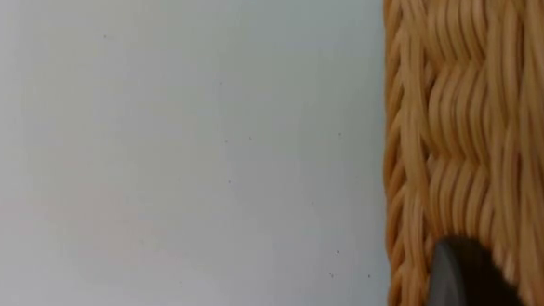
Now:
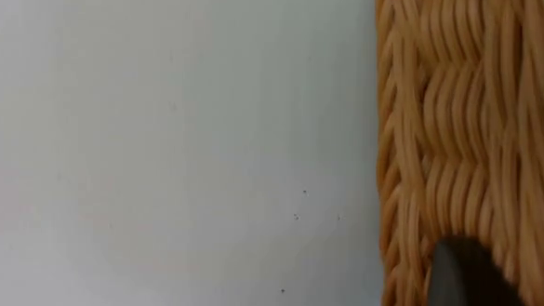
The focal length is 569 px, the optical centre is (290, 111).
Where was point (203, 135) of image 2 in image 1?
[257, 208]
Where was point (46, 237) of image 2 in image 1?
[135, 294]
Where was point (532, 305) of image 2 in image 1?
on the gripper
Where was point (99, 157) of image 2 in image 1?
[176, 228]
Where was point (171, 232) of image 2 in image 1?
[232, 290]
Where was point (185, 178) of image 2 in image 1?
[243, 244]
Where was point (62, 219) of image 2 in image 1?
[148, 279]
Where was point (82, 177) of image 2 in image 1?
[163, 244]
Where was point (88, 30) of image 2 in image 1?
[170, 127]
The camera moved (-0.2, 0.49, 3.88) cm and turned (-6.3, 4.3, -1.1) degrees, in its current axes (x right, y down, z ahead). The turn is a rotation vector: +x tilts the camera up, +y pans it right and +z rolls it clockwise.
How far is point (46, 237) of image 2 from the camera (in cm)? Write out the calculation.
Match in image 1: (135, 294)
Lens distortion: small
Without the rotation = (135, 294) rotated by (6.3, -4.3, 1.1) degrees = (90, 227)
Parallax in x = 90 - 46 = 44 px
Pixels from centre = 90 - 290 = -200 px
Depth = (focal length * move right - pixels from centre * move ahead) / parallax = (569 * (-0.2) - (-200) * 3.88) / 44 = (-113.8 - (-776)) / 44 = 662.2 / 44 = 15.1 cm
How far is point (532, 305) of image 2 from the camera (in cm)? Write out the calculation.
Match in image 1: it moves with the camera, so can't triangulate
Depth by eye: about 9.0 cm
